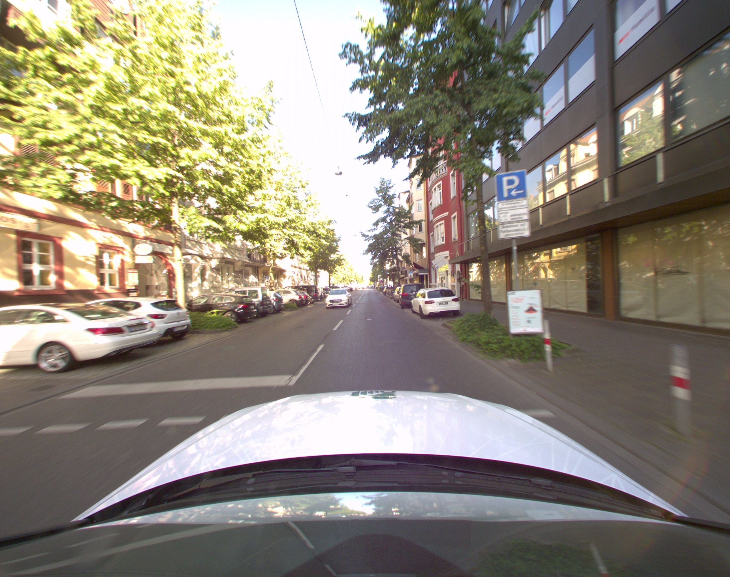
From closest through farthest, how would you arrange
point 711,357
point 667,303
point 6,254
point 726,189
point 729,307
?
point 711,357
point 726,189
point 729,307
point 667,303
point 6,254

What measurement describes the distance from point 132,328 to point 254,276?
24.4 meters

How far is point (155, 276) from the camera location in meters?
17.5

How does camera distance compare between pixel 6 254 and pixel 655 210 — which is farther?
pixel 6 254

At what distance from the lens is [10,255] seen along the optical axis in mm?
9529

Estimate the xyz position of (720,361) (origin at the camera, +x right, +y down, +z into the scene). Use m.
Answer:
(5.50, 1.15, 4.29)

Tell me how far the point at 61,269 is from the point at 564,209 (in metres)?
19.9

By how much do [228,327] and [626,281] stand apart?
1367 centimetres

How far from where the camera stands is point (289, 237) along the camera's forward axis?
1900 cm

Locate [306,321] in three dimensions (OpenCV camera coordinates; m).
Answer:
(-3.04, 1.64, 13.10)

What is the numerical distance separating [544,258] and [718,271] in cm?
572

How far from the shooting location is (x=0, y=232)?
9.28 m

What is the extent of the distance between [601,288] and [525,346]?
547 cm

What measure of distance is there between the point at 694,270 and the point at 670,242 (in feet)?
2.77

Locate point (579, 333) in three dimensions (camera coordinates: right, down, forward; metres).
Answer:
(5.33, 1.16, 6.94)

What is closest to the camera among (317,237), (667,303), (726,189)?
(726,189)

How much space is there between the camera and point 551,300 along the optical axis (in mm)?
11174

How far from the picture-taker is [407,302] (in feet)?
61.1

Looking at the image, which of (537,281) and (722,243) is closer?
(722,243)

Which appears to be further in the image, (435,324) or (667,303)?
(435,324)

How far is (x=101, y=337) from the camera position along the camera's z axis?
5807 millimetres

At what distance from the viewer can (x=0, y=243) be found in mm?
9273

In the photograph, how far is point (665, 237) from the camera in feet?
22.4
